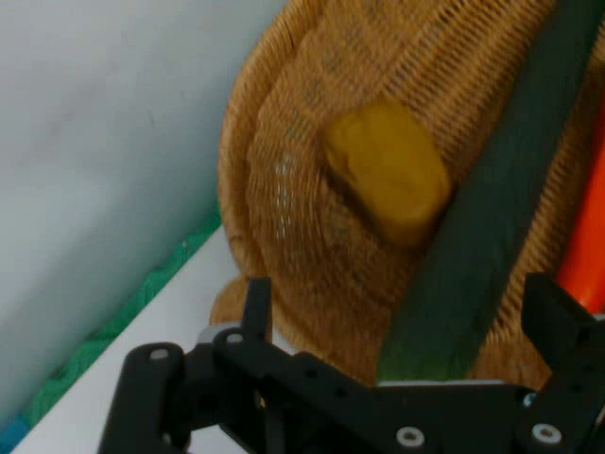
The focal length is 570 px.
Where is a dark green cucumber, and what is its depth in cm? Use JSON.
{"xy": [444, 317], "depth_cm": 24.7}
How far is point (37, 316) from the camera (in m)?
0.553
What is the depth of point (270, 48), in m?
0.321
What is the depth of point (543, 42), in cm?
33.2
